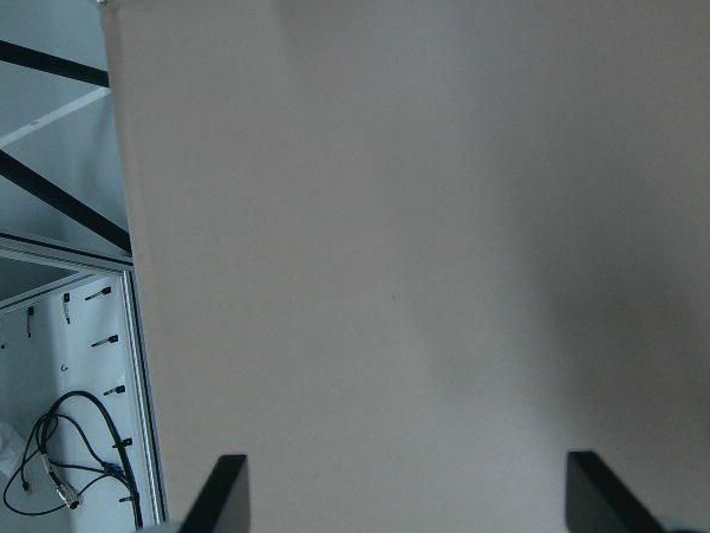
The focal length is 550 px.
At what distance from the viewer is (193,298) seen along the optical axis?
537 mm

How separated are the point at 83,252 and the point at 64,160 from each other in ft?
1.82

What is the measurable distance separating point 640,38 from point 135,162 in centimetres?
49.3

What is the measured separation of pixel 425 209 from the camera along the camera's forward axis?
47.7 centimetres

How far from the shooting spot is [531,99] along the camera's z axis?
1.513 feet

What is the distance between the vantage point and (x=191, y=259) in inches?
21.41

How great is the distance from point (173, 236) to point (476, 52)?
34.0cm

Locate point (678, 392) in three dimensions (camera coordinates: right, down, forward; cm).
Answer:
(23.8, 9.3, 39.6)

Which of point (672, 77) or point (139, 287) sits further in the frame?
point (139, 287)

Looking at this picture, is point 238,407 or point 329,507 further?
point 238,407

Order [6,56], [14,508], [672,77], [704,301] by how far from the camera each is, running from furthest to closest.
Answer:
[14,508] → [6,56] → [672,77] → [704,301]

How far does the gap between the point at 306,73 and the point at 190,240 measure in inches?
7.86

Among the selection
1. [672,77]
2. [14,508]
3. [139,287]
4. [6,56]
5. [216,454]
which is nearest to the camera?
[672,77]

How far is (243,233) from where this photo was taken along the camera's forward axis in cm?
53.0

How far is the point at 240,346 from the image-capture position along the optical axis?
20.24 inches

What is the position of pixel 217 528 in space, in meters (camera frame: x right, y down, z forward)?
(-0.029, 0.056, 0.117)

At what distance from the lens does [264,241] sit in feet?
1.71

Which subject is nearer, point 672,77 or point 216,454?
point 672,77

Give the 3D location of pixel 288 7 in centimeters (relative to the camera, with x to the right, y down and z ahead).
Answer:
(-6.6, -26.0, 54.8)

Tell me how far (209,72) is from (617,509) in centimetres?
55.8

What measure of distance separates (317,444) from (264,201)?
230mm

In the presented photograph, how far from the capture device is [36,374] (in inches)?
58.80

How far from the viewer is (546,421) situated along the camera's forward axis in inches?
16.64
